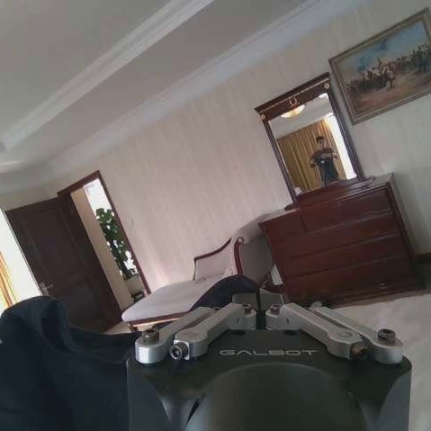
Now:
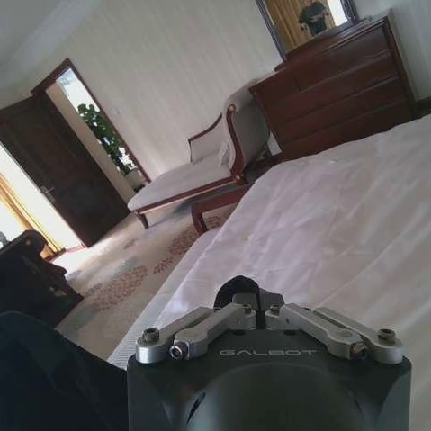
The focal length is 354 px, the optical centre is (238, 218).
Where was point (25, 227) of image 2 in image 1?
hidden
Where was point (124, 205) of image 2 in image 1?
[119, 312]
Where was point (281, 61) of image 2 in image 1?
[291, 202]
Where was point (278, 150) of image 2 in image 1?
[280, 282]
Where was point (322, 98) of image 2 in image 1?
[327, 242]
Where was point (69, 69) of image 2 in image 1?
[97, 179]
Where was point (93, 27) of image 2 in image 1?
[127, 148]
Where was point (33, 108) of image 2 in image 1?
[55, 208]
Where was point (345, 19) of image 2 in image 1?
[352, 175]
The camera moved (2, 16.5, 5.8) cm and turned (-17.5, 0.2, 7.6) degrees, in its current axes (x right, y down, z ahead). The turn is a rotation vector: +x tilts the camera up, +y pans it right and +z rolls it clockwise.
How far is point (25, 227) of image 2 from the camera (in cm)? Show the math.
Same point in image 1: hidden, so can't triangulate
Depth by eye ≈ 488.1 cm
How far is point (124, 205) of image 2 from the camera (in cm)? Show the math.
Same point in image 1: (119, 312)
Lens distortion: small
Without the rotation = (119, 312) rotated by (17.5, -0.2, -7.6) degrees = (128, 216)
Shift in y = 216 - 205 = 11 px
Pixels from centre = 216 - 218 = -2 px
Depth = (focal length · move down - pixels from centre · move ahead) / shift = (354 · 16.5 - (-2) · 5.8) / 11 = (5841 - (-11.6)) / 11 = 5852.6 / 11 = 532.1 cm
